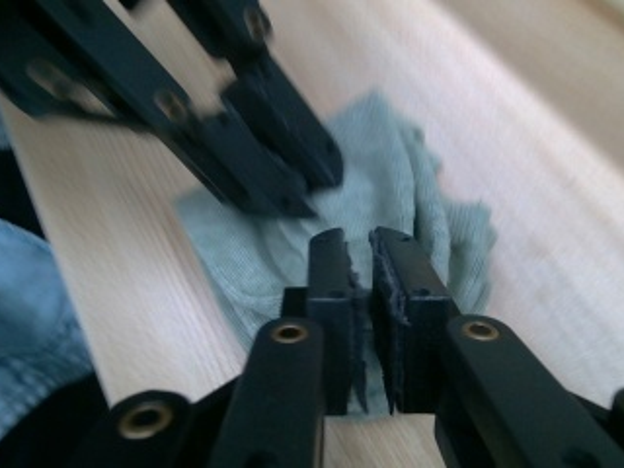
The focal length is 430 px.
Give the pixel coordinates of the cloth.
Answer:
[396, 166]

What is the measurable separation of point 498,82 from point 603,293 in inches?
3.31

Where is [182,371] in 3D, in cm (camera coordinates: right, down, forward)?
(-4.2, 4.5, 13.8)

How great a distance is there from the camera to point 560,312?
0.415 ft

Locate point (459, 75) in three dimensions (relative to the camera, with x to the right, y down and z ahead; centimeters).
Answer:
(5.7, -6.2, 16.2)

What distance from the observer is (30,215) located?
25.4 cm

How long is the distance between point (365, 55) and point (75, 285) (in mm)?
143

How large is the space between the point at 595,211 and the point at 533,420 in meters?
0.117

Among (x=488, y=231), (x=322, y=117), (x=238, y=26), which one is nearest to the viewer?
(x=238, y=26)

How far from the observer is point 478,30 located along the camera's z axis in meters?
0.168

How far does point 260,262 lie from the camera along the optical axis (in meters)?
0.135

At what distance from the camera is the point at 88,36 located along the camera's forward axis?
88 mm

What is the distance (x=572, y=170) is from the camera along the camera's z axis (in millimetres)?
142

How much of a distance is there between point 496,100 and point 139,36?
15.9cm

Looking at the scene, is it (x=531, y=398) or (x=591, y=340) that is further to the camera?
(x=591, y=340)

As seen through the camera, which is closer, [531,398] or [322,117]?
[531,398]

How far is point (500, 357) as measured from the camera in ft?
0.179

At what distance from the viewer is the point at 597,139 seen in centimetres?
14.4
